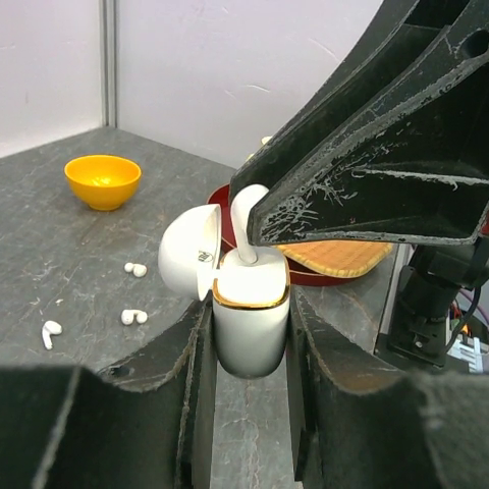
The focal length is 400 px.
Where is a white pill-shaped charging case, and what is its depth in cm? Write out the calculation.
Pixel: (247, 282)
Endpoints: (206, 205), (253, 377)
Apparent size = √((253 - 206)² + (377 - 205)²) = 178 px
Real size ≈ 5.5 cm
Depth = focal length × real size / apparent size = 400 × 5.5 / 178 = 12.4 cm
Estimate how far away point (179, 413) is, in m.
0.06
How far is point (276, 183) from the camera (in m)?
0.12
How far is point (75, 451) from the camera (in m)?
0.04
